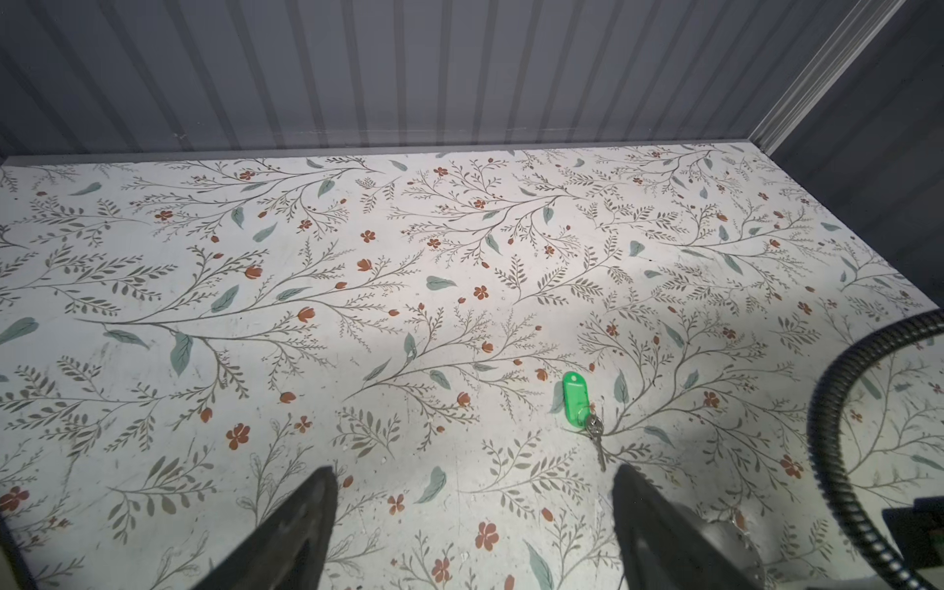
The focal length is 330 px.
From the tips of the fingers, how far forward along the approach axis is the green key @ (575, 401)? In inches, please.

~6.5 in

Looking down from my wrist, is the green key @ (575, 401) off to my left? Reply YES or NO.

NO

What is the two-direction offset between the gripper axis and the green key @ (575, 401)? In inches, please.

right: 3.8 in, down: 4.9 in

